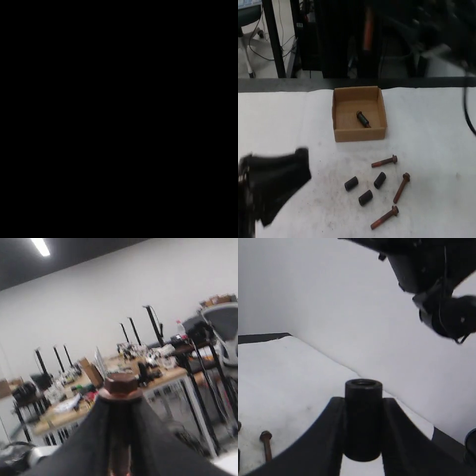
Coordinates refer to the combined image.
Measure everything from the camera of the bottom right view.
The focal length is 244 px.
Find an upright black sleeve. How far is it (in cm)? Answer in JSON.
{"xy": [362, 433], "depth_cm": 10.4}
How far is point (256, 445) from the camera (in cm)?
40.5
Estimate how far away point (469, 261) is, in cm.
29.7
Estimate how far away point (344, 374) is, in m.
0.828
